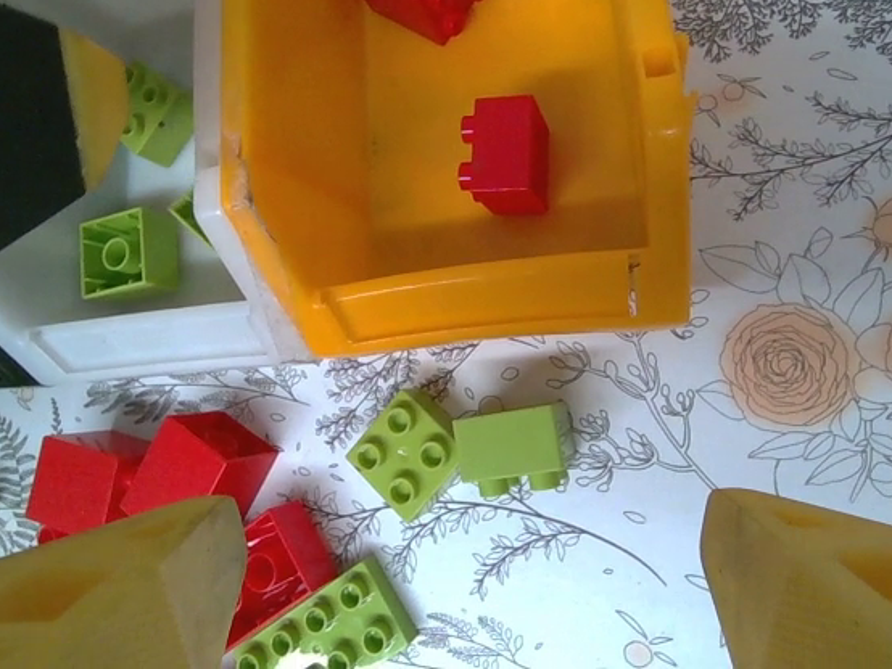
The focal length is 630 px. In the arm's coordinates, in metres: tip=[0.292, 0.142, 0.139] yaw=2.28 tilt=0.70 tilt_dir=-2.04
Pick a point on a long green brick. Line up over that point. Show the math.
Long green brick: at (324, 629)
Spot straight below the gripper: (579, 459)
Error right in the image: about -0.089 m
Error up in the image: about -0.058 m
Image right, in the arm's axes = (cos(yaw), sin(yaw)) = (cos(2.28), sin(2.28)) = (-0.651, 0.759)
Image up, in the arm's axes = (-sin(yaw), cos(yaw)) = (-0.759, -0.651)
Move = error right * image right + error up * image up = -0.089 * (-0.651, 0.759) + (-0.058) * (-0.759, -0.651) = (0.102, -0.030) m
Target = tip + move = (0.292, 0.142) + (0.102, -0.030) = (0.394, 0.112) m
Distance to move = sqrt(0.102^2 + (-0.030)^2) = 0.106 m
Lined up to begin with (within 0.02 m)? 0.106 >= 0.02, so no
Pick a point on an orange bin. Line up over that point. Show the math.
Orange bin: at (591, 58)
Spot straight below the gripper: (579, 459)
Error right in the image: about 0.011 m
Error up in the image: about 0.139 m
Image right, in the arm's axes = (cos(yaw), sin(yaw)) = (cos(2.28), sin(2.28)) = (-0.651, 0.759)
Image up, in the arm's axes = (-sin(yaw), cos(yaw)) = (-0.759, -0.651)
Move = error right * image right + error up * image up = 0.011 * (-0.651, 0.759) + 0.139 * (-0.759, -0.651) = (-0.113, -0.082) m
Target = tip + move = (0.292, 0.142) + (-0.113, -0.082) = (0.179, 0.060) m
Distance to move = sqrt((-0.113)^2 + (-0.082)^2) = 0.140 m
Lined up to begin with (within 0.02 m)? 0.140 >= 0.02, so no
